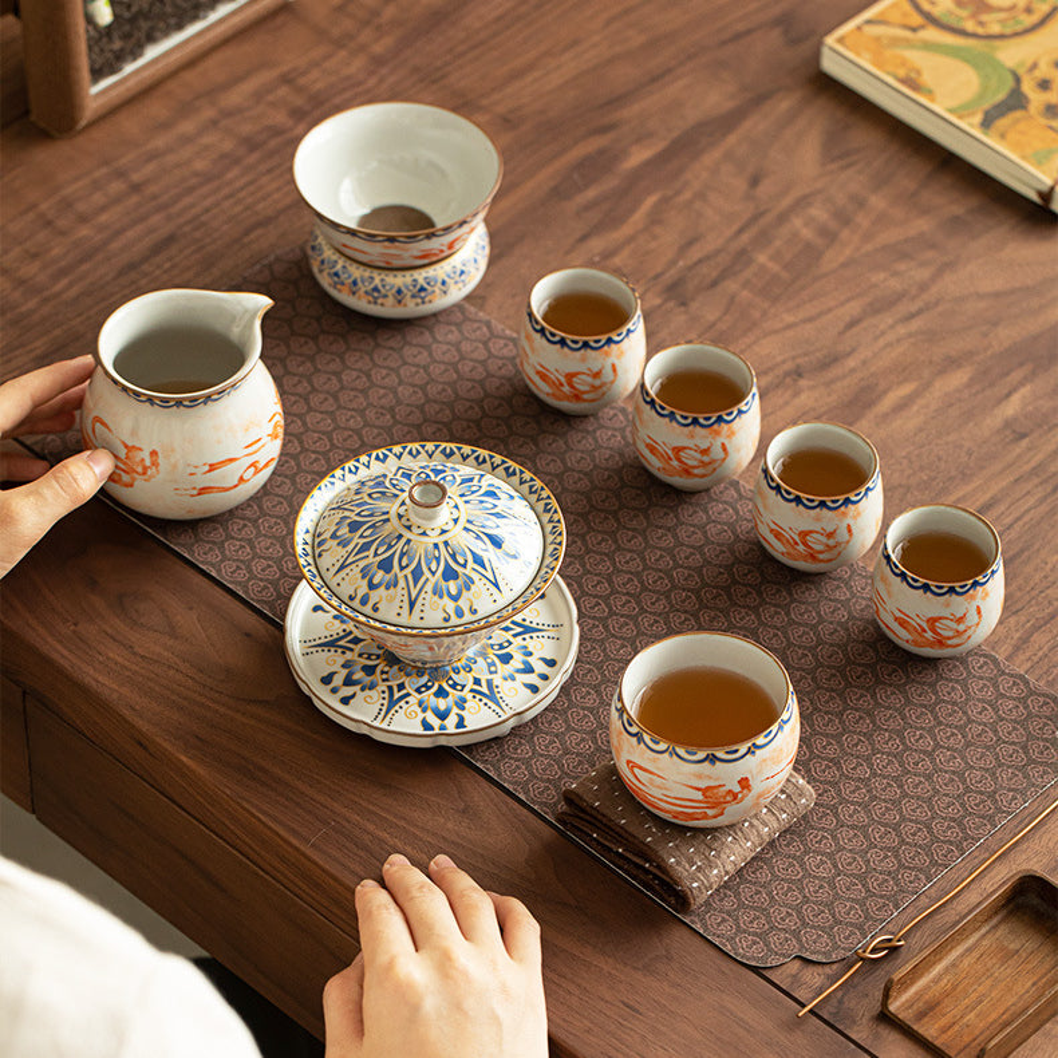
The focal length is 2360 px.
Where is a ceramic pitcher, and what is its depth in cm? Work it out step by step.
Location: (184, 402)
Edge pixels: (184, 289), (184, 517)
Size in the image = 517 − 289 = 228 px
Real size ≈ 9.2 cm
Depth = focal length × real size ÷ size in the image = 2360 × 9.2 ÷ 228 = 95.2 cm
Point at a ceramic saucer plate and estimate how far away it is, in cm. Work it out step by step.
Location: (434, 690)
Edge pixels: (295, 676), (571, 671)
Size in the image = √((571 − 295)² + (676 − 671)²) = 276 px
Real size ≈ 10.7 cm
Depth = focal length × real size ÷ size in the image = 2360 × 10.7 ÷ 276 = 91.5 cm
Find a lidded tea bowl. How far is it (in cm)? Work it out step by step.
Location: (429, 547)
Edge pixels: (295, 549), (563, 541)
Size in the image = √((563 − 295)² + (549 − 541)²) = 268 px
Real size ≈ 9.9 cm
Depth = focal length × real size ÷ size in the image = 2360 × 9.9 ÷ 268 = 87.2 cm
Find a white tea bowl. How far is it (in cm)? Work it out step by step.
Location: (398, 178)
Edge pixels: (293, 176), (497, 184)
Size in the image = √((497 − 293)² + (184 − 176)²) = 204 px
Real size ≈ 9.3 cm
Depth = focal length × real size ÷ size in the image = 2360 × 9.3 ÷ 204 = 107.6 cm
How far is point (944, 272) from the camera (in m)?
1.101
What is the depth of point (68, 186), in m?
1.122
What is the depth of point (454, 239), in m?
1.031
